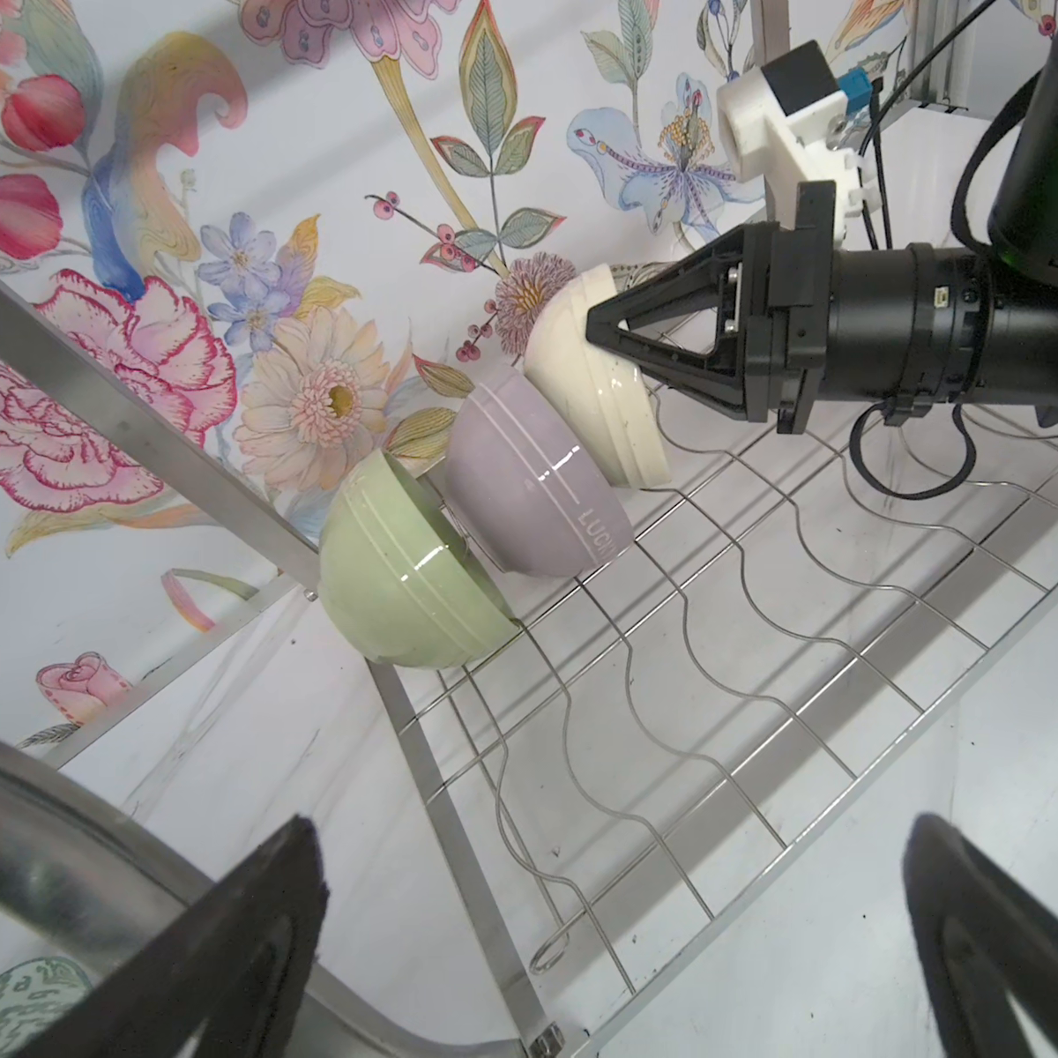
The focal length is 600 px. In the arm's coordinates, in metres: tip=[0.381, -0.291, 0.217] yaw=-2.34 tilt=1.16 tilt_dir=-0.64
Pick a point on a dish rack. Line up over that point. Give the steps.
Dish rack: pixel (703, 689)
Where the gripper would land: (750, 961)
Error right in the image ~ -0.008 m
Error up in the image ~ 0.112 m
Image right, in the arm's axes = (cos(yaw), sin(yaw)) = (cos(-2.34), sin(-2.34)) = (-0.696, -0.718)
Image up, in the arm's axes = (-sin(yaw), cos(yaw)) = (0.718, -0.696)
Move = error right * image right + error up * image up = -0.008 * (-0.696, -0.718) + 0.112 * (0.718, -0.696) = (0.086, -0.072) m
New position = tip + move = (0.381, -0.291) + (0.086, -0.072) = (0.467, -0.363) m
Length of the move = sqrt(0.086**2 + (-0.072)**2) = 0.112 m
Lined up already (within 0.02 m)? 0.112 >= 0.02, so no
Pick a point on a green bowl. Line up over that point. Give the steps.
Green bowl: pixel (414, 604)
Where the gripper would land: (750, 961)
Error right in the image ~ -0.117 m
Error up in the image ~ 0.116 m
Image right, in the arm's axes = (cos(yaw), sin(yaw)) = (cos(-2.34), sin(-2.34)) = (-0.696, -0.718)
Image up, in the arm's axes = (-sin(yaw), cos(yaw)) = (0.718, -0.696)
Move = error right * image right + error up * image up = -0.117 * (-0.696, -0.718) + 0.116 * (0.718, -0.696) = (0.165, 0.003) m
New position = tip + move = (0.381, -0.291) + (0.165, 0.003) = (0.546, -0.288) m
Length of the move = sqrt(0.165**2 + 0.003**2) = 0.165 m
Lined up already (within 0.02 m)? 0.165 >= 0.02, so no
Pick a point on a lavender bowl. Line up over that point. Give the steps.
Lavender bowl: pixel (532, 497)
Where the gripper would land: (750, 961)
Error right in the image ~ -0.063 m
Error up in the image ~ 0.158 m
Image right, in the arm's axes = (cos(yaw), sin(yaw)) = (cos(-2.34), sin(-2.34)) = (-0.696, -0.718)
Image up, in the arm's axes = (-sin(yaw), cos(yaw)) = (0.718, -0.696)
Move = error right * image right + error up * image up = -0.063 * (-0.696, -0.718) + 0.158 * (0.718, -0.696) = (0.157, -0.065) m
New position = tip + move = (0.381, -0.291) + (0.157, -0.065) = (0.538, -0.356) m
Length of the move = sqrt(0.157**2 + (-0.065)**2) = 0.170 m
Lined up already (within 0.02 m)? 0.170 >= 0.02, so no
